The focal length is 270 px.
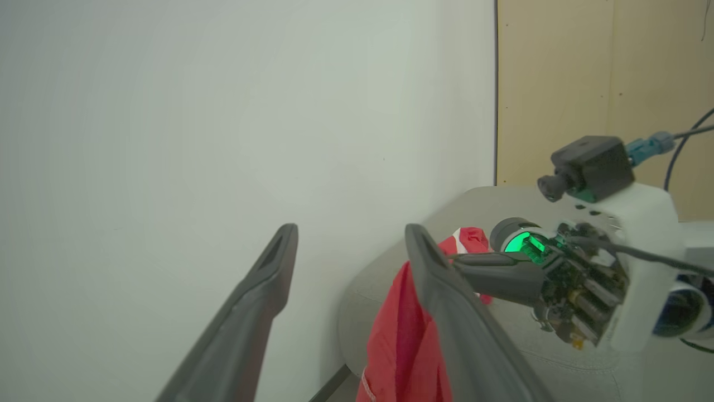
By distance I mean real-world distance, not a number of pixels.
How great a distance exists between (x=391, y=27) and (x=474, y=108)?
0.734m

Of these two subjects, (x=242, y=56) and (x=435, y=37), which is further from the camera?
(x=435, y=37)

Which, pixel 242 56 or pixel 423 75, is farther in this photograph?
pixel 423 75

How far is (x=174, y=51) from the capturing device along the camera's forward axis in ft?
1.321

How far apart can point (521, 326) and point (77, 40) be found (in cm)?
76.6

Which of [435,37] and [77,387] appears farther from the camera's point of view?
[435,37]

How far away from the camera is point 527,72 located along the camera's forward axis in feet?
5.478

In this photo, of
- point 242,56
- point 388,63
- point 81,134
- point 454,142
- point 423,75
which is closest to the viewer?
point 81,134

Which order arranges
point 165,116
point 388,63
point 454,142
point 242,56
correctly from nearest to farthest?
point 165,116 → point 242,56 → point 388,63 → point 454,142

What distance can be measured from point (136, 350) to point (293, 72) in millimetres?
557

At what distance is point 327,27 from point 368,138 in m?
0.292

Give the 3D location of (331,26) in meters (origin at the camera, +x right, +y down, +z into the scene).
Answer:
(-0.065, -0.404, 0.642)

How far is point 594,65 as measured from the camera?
1.497 m

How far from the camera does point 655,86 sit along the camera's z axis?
1.362m

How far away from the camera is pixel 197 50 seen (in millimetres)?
427

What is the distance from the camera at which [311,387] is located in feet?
2.180

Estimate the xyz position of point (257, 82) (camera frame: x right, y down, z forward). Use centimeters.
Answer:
(-19.1, -21.4, 51.2)

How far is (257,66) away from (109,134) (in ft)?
0.878

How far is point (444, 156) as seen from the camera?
3.831 feet

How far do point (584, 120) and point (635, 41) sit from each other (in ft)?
1.527

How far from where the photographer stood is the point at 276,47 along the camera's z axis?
53.7cm

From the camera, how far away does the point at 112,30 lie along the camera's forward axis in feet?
1.125

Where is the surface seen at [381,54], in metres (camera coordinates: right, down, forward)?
(0.070, -0.416, 0.798)
